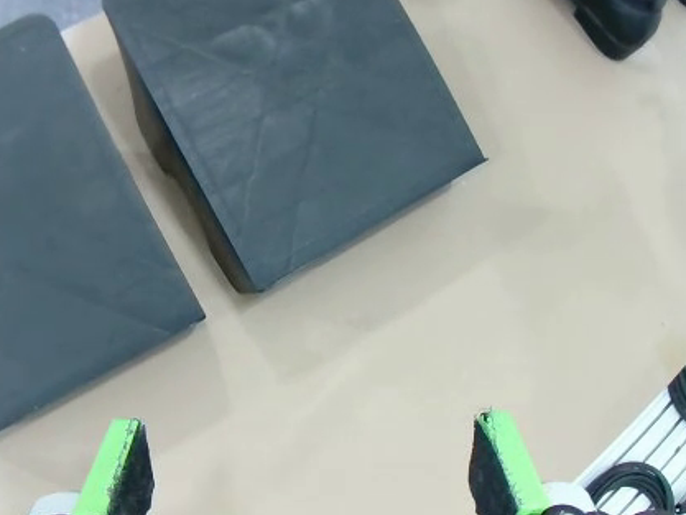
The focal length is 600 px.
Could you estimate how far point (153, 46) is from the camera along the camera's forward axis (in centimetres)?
38.3

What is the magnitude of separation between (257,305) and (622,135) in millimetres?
422

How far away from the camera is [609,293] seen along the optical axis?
52.9cm

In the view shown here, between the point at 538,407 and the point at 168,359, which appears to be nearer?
the point at 168,359

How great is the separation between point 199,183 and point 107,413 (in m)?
0.19

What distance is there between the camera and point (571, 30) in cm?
60.6

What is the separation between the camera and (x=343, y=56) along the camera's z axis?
1.411ft

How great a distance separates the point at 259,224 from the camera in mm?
406

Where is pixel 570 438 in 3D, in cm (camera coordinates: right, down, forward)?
(20.3, 15.8, 48.5)

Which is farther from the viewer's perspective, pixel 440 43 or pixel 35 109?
pixel 440 43

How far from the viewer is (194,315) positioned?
389mm

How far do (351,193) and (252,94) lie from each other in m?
0.10

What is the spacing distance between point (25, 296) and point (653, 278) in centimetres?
55.8

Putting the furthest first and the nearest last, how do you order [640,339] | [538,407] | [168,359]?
[640,339] → [538,407] → [168,359]

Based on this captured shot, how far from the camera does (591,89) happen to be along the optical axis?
23.14 inches

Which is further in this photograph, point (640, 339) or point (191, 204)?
point (640, 339)

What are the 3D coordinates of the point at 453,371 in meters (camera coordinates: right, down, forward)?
(0.092, 0.093, 0.479)

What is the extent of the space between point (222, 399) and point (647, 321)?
15.94 inches

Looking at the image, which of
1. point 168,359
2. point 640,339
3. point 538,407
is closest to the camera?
point 168,359

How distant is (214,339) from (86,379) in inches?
4.39

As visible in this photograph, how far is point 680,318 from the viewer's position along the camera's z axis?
0.54m

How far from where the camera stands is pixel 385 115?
0.44 meters

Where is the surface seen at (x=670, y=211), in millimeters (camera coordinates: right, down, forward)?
(352, -49, 571)
